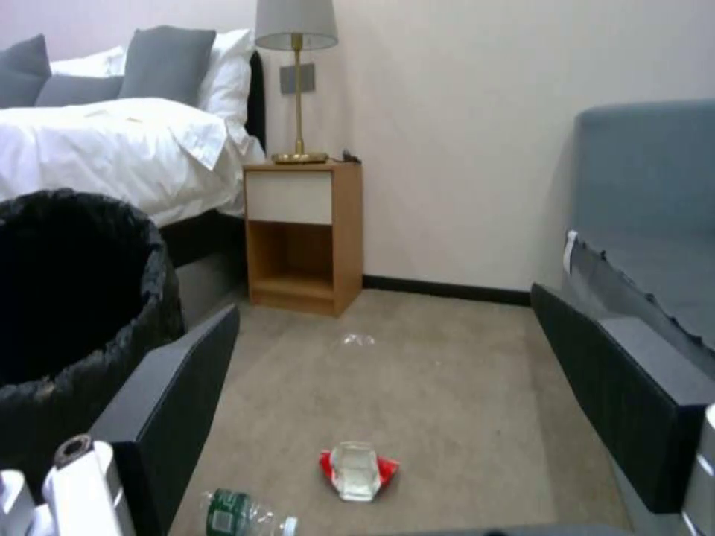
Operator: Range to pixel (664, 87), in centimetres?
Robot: 122.6
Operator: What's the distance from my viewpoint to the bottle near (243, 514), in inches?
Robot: 23.6
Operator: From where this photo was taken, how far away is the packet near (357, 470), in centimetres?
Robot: 70.8
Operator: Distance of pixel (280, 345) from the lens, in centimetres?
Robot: 123.1
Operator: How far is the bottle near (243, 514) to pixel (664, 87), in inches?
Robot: 61.4
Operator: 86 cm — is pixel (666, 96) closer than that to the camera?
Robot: No
